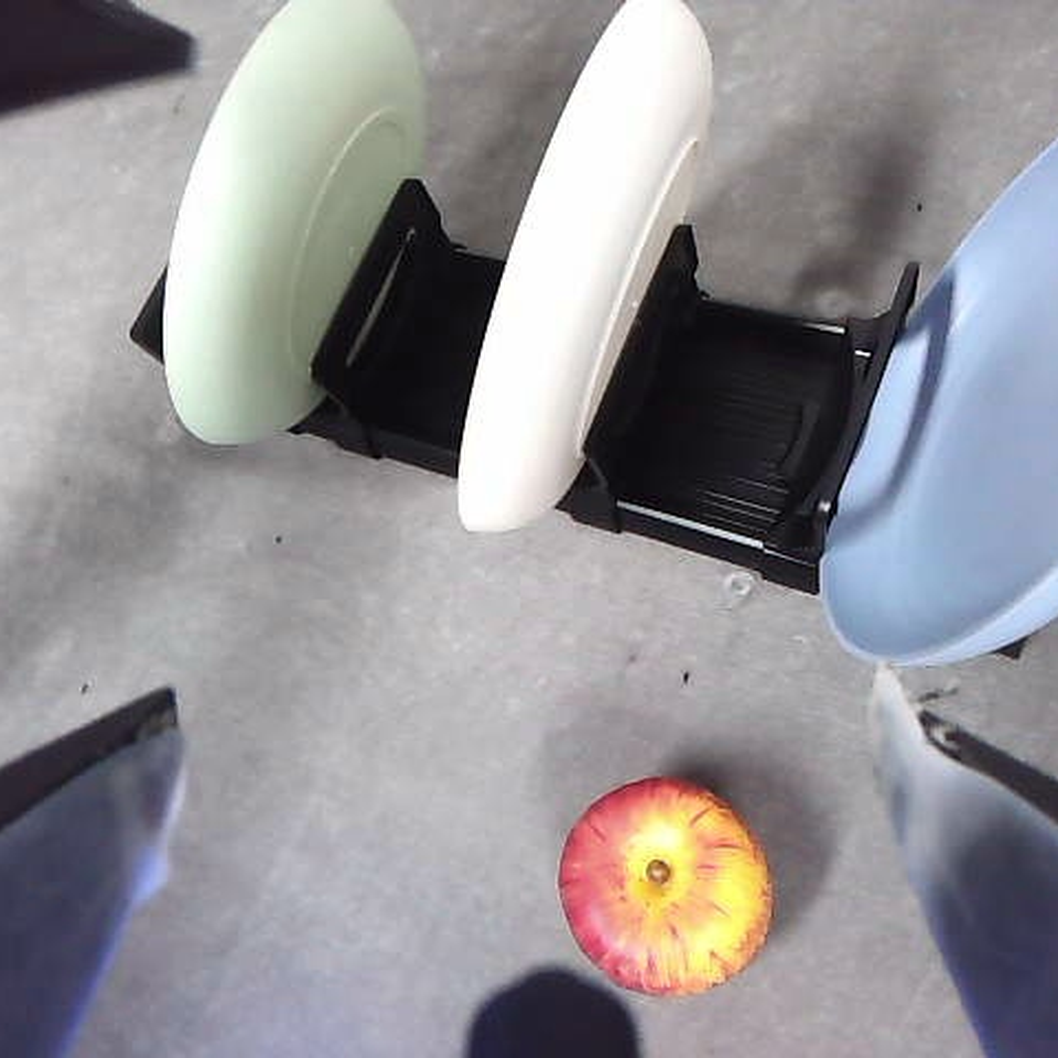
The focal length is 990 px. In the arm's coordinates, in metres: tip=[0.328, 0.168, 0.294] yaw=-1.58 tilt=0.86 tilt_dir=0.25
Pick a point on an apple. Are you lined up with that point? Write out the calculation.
Apple: pixel (668, 889)
Spot straight below the gripper: (715, 887)
Gap right in the image ≈ -0.016 m
Gap up in the image ≈ 0.000 m
Image right, in the arm's axes = (cos(yaw), sin(yaw)) = (cos(-1.58), sin(-1.58)) = (-0.009, -1.000)
Image up, in the arm's axes = (-sin(yaw), cos(yaw)) = (1.000, -0.009)
Move = gap right × image right + gap up × image up = -0.016 × (-0.009, -1.000) + 0.000 × (1.000, -0.009) = (0.000, 0.016) m
Target = tip + move = (0.328, 0.168) + (0.000, 0.016) = (0.328, 0.184) m
Distance to move = √(0.000² + 0.016²) = 0.016 m
Lined up (within 0.02 m)? 0.016 < 0.02, so yes
